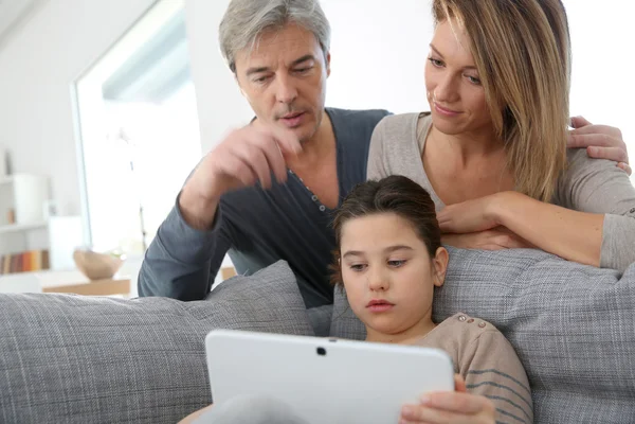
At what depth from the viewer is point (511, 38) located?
50.8 inches

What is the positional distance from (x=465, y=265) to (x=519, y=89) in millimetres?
342

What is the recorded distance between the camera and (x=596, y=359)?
42.1 inches

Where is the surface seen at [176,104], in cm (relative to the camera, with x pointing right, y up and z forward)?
(-117, 89, 579)

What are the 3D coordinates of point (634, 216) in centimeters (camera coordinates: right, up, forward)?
(55, -1, 121)

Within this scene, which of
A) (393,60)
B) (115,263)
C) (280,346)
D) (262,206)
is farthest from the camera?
(115,263)

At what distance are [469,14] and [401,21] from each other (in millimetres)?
1618

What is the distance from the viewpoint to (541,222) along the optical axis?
4.11 feet

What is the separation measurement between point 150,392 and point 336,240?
61cm

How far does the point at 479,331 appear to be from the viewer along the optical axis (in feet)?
3.74

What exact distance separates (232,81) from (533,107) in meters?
2.86

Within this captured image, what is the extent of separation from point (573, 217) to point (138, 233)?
16.6 ft

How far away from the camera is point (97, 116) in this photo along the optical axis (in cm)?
622

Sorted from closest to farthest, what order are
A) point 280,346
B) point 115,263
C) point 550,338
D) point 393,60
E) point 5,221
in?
point 280,346
point 550,338
point 393,60
point 115,263
point 5,221

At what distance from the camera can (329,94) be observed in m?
3.29

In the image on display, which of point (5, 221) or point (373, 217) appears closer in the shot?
point (373, 217)

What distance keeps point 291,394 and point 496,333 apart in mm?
465

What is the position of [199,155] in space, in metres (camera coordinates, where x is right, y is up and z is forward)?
(-0.82, 0.39, 4.84)

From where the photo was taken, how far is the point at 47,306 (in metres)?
1.05

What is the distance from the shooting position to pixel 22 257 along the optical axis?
658cm

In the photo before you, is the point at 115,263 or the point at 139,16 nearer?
the point at 115,263

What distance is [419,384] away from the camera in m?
0.74

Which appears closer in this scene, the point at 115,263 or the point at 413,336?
the point at 413,336
